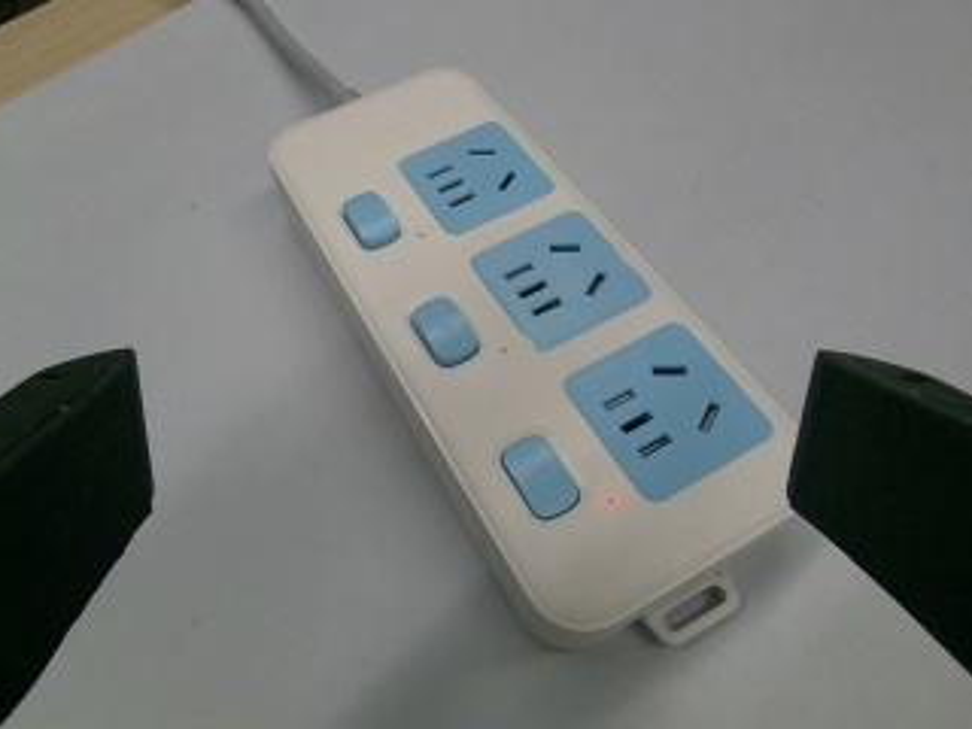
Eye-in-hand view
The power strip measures 7.1 centimetres across.
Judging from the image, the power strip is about 17.2 centimetres long.
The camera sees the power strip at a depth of 14.6 centimetres.
